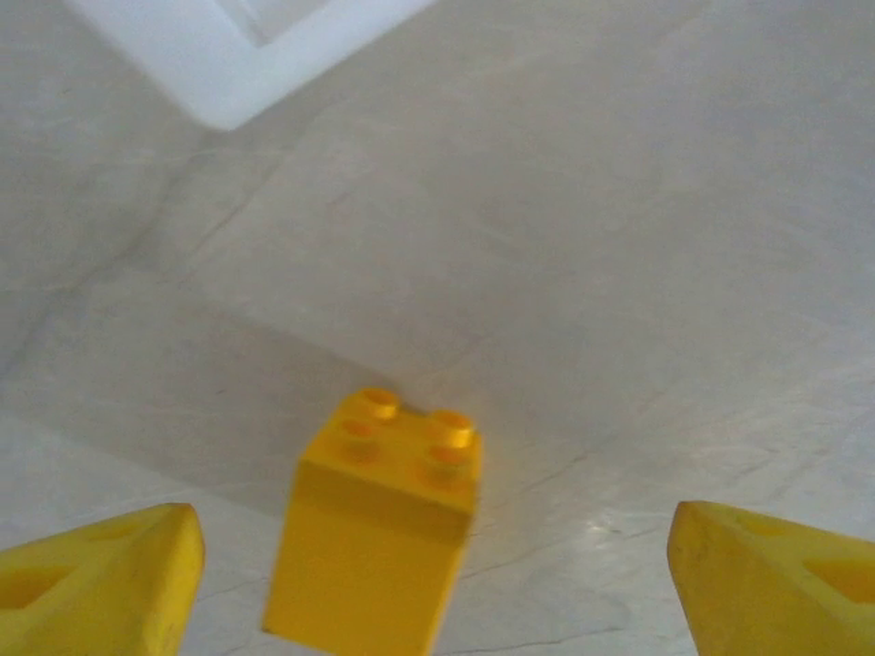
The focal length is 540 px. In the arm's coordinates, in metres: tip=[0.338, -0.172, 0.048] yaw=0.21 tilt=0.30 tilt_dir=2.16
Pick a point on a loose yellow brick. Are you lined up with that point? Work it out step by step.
Loose yellow brick: at (376, 535)
Where the gripper would land: (434, 532)
Error right in the image: about -0.010 m
Error up in the image: about -0.001 m
Image right, in the arm's axes = (cos(yaw), sin(yaw)) = (cos(0.21), sin(0.21)) = (0.978, 0.208)
Image up, in the arm's axes = (-sin(yaw), cos(yaw)) = (-0.208, 0.978)
Move = error right * image right + error up * image up = -0.010 * (0.978, 0.208) + (-0.001) * (-0.208, 0.978) = (-0.010, -0.003) m
New position = tip + move = (0.338, -0.172) + (-0.010, -0.003) = (0.328, -0.175) m
Distance to move = sqrt((-0.010)^2 + (-0.003)^2) = 0.010 m
Lined up (within 0.02 m)? 0.010 < 0.02, so yes
